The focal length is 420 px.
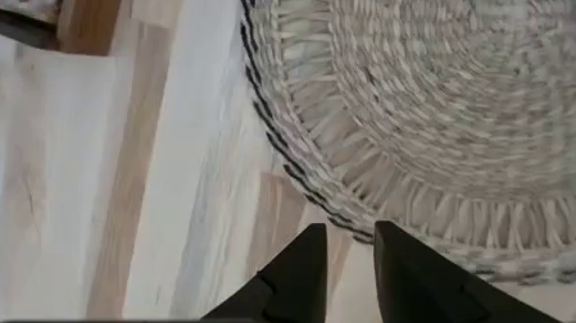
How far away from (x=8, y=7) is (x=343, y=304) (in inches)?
12.12

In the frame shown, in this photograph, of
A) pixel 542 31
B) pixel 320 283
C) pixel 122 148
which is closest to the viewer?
pixel 320 283

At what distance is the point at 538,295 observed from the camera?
0.946ft

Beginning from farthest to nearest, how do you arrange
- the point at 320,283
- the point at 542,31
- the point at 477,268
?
the point at 477,268 > the point at 542,31 > the point at 320,283

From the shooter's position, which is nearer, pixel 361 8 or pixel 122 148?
pixel 361 8

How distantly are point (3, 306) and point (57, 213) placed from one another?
0.393ft

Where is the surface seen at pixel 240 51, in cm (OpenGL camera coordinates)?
(-3.3, 7.9, -30.2)

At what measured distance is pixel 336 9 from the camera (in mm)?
280

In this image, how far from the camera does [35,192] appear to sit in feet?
1.20

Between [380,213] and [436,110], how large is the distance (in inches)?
3.29

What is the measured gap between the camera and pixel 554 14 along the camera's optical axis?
0.25m

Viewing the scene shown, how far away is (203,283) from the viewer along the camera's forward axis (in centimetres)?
34.9

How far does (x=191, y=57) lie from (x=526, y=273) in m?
0.29

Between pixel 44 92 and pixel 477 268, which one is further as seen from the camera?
pixel 44 92

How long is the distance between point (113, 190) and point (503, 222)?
30.3 cm

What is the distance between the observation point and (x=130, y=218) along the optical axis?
35.1cm

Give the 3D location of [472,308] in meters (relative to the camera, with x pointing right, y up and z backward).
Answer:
(0.028, -0.022, -0.060)

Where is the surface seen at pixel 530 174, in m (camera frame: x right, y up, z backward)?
(0.166, -0.009, -0.273)

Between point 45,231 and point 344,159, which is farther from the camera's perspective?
point 45,231

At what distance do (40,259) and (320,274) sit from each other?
1.250ft

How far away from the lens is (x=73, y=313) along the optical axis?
15.11 inches

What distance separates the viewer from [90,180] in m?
0.35

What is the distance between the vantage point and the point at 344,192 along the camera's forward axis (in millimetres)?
305
